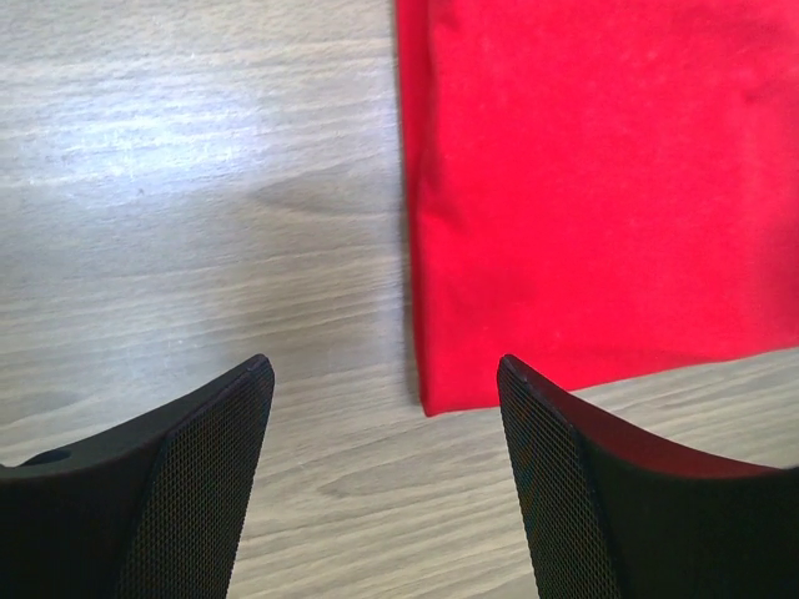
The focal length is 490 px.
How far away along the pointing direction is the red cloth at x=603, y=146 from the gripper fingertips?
11.3 cm in the pointing direction.
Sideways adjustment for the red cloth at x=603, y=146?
It's 9.7 cm right.
